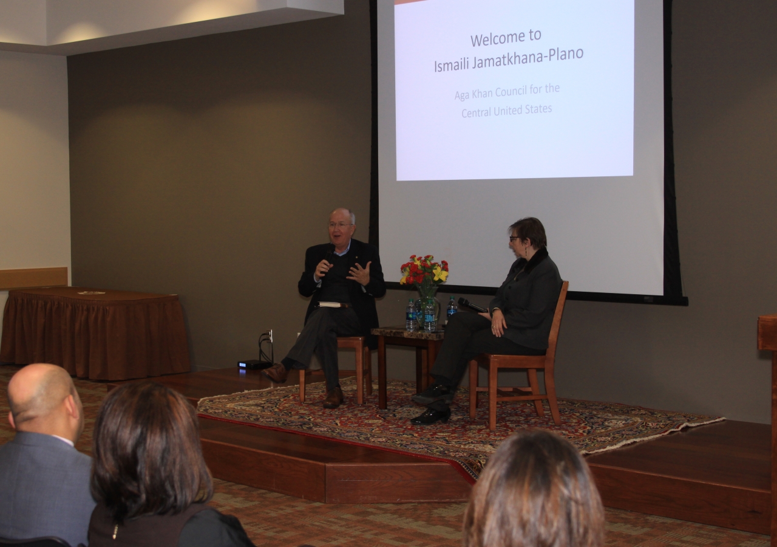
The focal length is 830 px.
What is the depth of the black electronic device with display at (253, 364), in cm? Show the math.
Edge pixels: (237, 364), (273, 364)
Actual size ≈ 29.5 cm
Apparent size = 273 − 237 = 36 px
Distance from the camera = focal length × actual size / apparent size = 830 × 29.5 / 36 = 680.1 cm
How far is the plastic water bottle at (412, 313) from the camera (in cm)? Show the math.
Edge pixels: (411, 298), (411, 331)
Actual size ≈ 20.3 cm
Apparent size = 331 − 298 = 33 px
Distance from the camera = focal length × actual size / apparent size = 830 × 20.3 / 33 = 510.6 cm
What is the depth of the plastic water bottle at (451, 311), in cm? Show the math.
Edge pixels: (453, 295), (447, 323)
Actual size ≈ 17.7 cm
Apparent size = √((453 − 447)² + (323 − 295)²) = 29 px
Distance from the camera = focal length × actual size / apparent size = 830 × 17.7 / 29 = 506.6 cm
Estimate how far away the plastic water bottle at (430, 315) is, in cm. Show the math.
Edge pixels: (429, 298), (429, 332)
Actual size ≈ 20.6 cm
Apparent size = 332 − 298 = 34 px
Distance from the camera = focal length × actual size / apparent size = 830 × 20.6 / 34 = 502.9 cm
